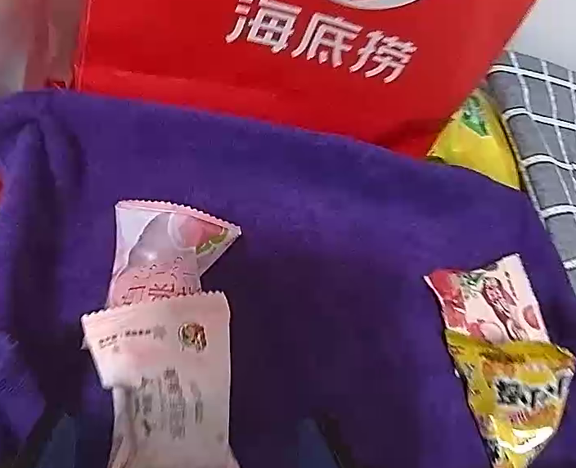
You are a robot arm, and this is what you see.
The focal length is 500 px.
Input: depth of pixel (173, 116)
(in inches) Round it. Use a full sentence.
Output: Measured from the camera, pixel (173, 116) is 9in away.
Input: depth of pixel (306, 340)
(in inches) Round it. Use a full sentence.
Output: Measured from the camera, pixel (306, 340) is 9in away.
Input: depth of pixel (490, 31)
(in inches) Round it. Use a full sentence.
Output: Measured from the camera, pixel (490, 31) is 10in away.
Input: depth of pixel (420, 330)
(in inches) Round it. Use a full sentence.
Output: Measured from the camera, pixel (420, 330) is 10in away.
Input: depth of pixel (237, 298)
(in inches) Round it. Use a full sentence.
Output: Measured from the camera, pixel (237, 298) is 9in away.
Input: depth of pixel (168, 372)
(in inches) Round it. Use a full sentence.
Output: Measured from the camera, pixel (168, 372) is 6in away.
